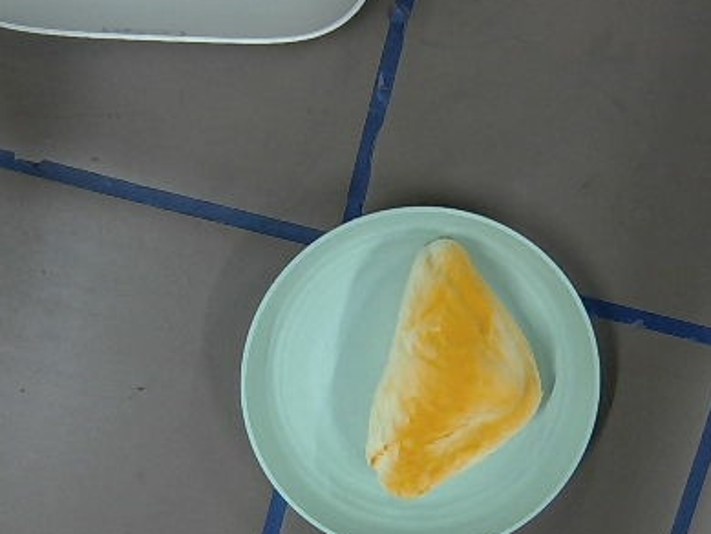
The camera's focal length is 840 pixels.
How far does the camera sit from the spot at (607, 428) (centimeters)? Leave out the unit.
49.3
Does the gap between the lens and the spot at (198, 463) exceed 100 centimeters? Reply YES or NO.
NO.
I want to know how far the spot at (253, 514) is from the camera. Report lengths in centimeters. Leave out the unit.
49.9
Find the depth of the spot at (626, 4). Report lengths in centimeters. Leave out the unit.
46.5
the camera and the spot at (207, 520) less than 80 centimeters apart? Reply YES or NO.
YES.
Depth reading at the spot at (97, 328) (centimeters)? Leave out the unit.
48.5
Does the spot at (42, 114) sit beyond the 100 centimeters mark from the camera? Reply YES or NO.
NO.
